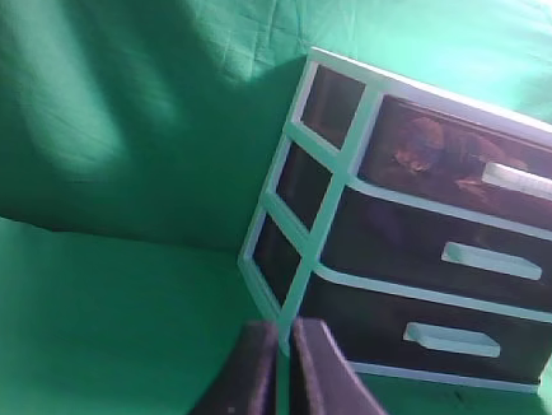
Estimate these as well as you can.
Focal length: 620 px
When the surface at (51, 404) and the drawer at (499, 167) are compared by camera distance, the farther is the drawer at (499, 167).
The white bar handle at (533, 182) lies at roughly twenty-four inches from the camera.
The surface at (227, 336) has a depth from the camera of twenty-four inches.
The surface at (126, 168) sits twenty-nine inches from the camera.
The white bar handle at (533, 182) and the surface at (51, 404) are eighteen inches apart.
The z-distance from the camera to the surface at (523, 141) is twenty-four inches.
Straight-line distance, the drawer at (499, 167) to the surface at (336, 308): eight inches.
